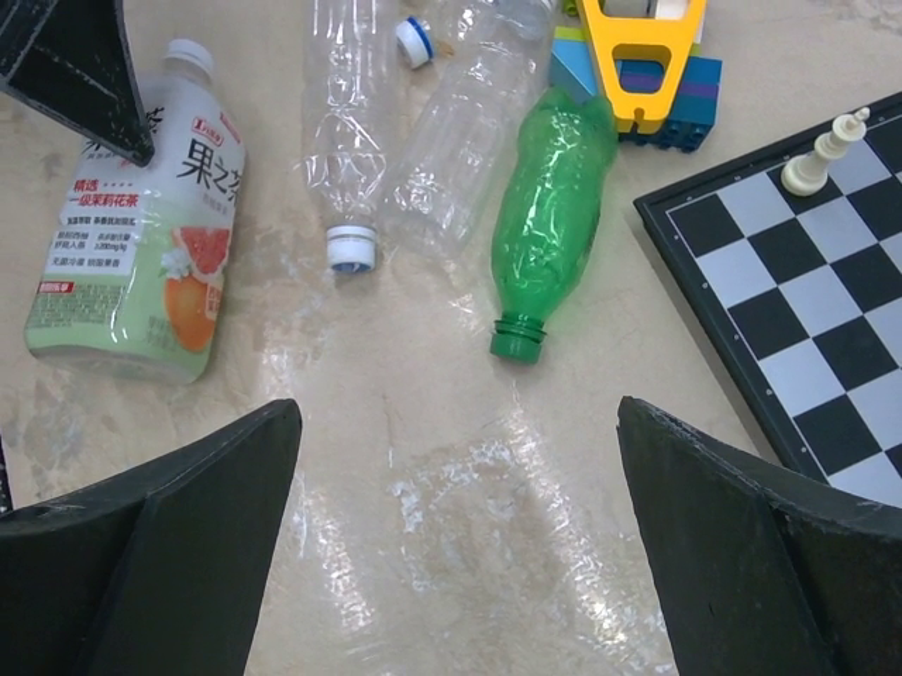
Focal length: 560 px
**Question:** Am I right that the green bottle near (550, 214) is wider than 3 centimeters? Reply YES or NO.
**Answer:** YES

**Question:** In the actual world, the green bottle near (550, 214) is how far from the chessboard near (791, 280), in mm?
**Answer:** about 153 millimeters

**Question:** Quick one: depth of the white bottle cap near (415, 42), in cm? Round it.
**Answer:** about 39 centimeters

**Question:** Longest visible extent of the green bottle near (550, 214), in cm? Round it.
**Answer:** about 15 centimeters

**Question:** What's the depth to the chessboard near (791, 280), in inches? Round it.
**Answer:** about 13 inches

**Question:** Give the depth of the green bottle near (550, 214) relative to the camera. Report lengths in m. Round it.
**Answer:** about 0.31 meters

